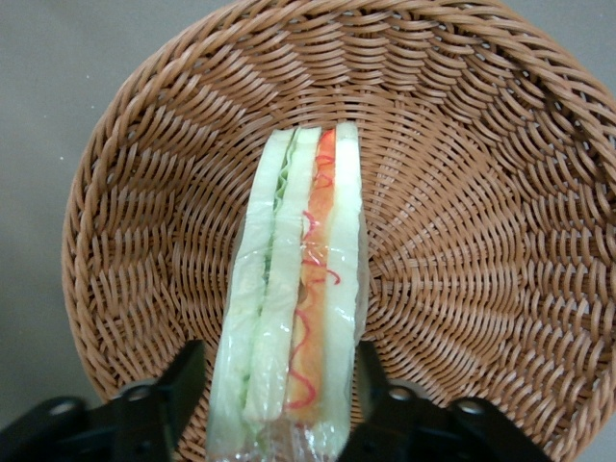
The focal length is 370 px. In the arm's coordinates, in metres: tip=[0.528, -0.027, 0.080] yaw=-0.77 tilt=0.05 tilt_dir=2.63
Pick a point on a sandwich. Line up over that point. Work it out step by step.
Sandwich: pixel (290, 386)
Going straight down, the gripper lands at: (282, 355)
Gap right in the image ≈ 0.007 m
Gap up in the image ≈ 0.010 m, after correcting for the viewing angle (in raw pixels, the point is below the landing spot)
Image right, in the arm's axes = (cos(yaw), sin(yaw)) = (cos(-0.77), sin(-0.77)) = (0.718, -0.696)
Image up, in the arm's axes = (-sin(yaw), cos(yaw)) = (0.696, 0.718)
Move = gap right × image right + gap up × image up = 0.007 × (0.718, -0.696) + 0.010 × (0.696, 0.718) = (0.012, 0.002) m
Goal = tip + move = (0.528, -0.027) + (0.012, 0.002) = (0.540, -0.025) m
Distance to move = √(0.012² + 0.002²) = 0.012 m
Lined up before moving (within 0.02 m)? 0.012 < 0.02, so yes
